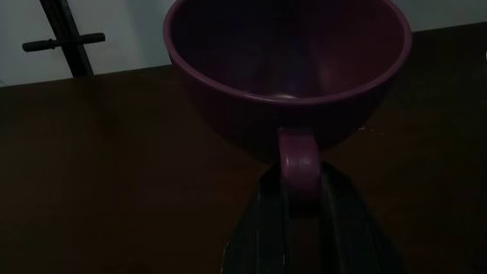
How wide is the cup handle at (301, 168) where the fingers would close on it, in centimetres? 1.0
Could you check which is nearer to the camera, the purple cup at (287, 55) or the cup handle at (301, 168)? cup handle
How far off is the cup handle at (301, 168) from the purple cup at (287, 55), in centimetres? 8.8
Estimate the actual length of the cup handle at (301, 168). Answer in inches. 0.9
